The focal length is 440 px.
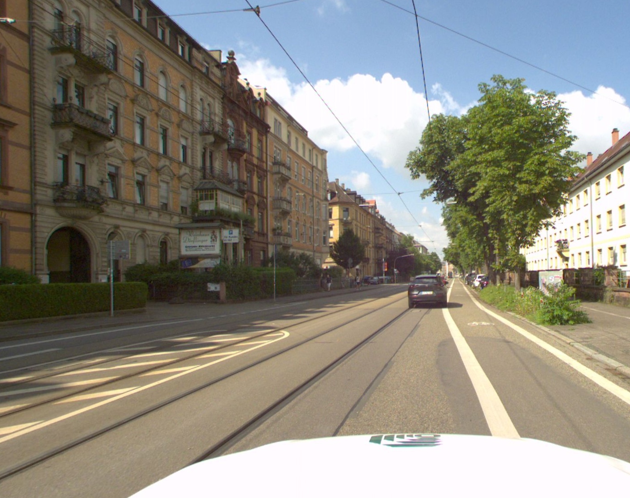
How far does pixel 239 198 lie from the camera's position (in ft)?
123

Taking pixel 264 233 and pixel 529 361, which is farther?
pixel 264 233

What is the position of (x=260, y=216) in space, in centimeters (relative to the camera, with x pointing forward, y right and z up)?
(4643, -497, 319)

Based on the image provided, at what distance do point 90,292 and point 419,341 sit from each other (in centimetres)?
1375

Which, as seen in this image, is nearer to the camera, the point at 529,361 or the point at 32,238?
the point at 529,361

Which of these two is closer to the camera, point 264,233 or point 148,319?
point 148,319

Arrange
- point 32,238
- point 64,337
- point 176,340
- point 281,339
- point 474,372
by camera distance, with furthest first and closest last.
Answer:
point 32,238 > point 64,337 > point 176,340 > point 281,339 > point 474,372

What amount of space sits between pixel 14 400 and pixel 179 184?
92.9 feet

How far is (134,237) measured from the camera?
29.1 m

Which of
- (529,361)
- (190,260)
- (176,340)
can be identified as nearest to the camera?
(529,361)

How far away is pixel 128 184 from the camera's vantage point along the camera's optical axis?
26.4 m

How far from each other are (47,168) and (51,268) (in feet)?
20.6

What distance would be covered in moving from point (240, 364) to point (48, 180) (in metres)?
19.9

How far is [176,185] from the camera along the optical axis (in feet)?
109

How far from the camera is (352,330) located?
12.3m

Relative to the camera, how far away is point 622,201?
29.4 meters

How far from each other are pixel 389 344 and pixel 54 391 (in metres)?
5.81

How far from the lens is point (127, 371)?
8.08m

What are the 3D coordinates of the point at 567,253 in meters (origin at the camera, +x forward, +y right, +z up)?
(44.23, 28.26, -0.47)

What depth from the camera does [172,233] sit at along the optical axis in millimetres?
32631

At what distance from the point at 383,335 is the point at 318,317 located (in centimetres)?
604

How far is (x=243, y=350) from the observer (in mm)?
9560

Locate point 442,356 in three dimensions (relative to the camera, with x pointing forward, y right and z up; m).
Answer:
(7.61, 2.37, -1.95)
